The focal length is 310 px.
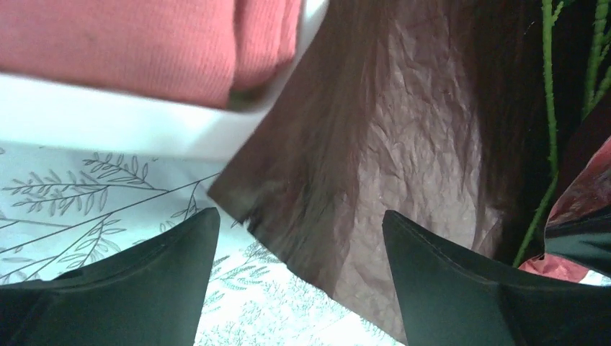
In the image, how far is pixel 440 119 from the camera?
0.676 feet

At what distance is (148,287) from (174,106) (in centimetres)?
4.9

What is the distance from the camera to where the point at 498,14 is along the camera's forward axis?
0.21 metres

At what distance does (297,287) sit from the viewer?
186 mm

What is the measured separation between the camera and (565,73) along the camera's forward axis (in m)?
0.25

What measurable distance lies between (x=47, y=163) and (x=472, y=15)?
0.801 feet

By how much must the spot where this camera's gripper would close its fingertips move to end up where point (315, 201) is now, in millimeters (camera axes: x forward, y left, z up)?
(29, -7, 4)

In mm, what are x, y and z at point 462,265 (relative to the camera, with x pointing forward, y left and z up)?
(82, -42, -24)

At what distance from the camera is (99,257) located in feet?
0.45

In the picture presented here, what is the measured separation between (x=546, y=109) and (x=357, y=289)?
0.700 feet

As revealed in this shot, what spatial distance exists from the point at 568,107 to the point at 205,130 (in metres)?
0.31

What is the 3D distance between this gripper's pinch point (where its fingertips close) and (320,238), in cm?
4.2

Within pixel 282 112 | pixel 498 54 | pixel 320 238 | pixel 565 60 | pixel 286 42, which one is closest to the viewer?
pixel 286 42

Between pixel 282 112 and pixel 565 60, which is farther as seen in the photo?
pixel 565 60

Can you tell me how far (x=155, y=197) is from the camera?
0.463 feet

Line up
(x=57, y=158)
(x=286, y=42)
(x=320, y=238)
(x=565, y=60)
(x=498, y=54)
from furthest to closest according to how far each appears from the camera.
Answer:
1. (x=565, y=60)
2. (x=498, y=54)
3. (x=320, y=238)
4. (x=57, y=158)
5. (x=286, y=42)

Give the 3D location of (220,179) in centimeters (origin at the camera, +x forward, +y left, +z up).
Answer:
(15.2, 4.2, -0.2)

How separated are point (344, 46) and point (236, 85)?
11.6 centimetres

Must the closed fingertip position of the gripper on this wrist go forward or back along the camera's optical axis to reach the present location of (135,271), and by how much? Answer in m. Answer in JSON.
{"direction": "back", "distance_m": 0.073}

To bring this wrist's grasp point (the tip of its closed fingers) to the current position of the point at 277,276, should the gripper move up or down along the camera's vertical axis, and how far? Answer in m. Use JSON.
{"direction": "down", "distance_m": 0.039}

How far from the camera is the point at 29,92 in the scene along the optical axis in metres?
0.05

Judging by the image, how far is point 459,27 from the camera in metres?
0.20

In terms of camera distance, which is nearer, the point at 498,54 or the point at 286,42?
the point at 286,42

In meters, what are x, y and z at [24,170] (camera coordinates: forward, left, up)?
(0.118, 0.109, 0.002)

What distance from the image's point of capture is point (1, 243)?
121 millimetres

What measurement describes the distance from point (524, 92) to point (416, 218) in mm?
132

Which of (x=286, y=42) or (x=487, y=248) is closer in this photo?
(x=286, y=42)
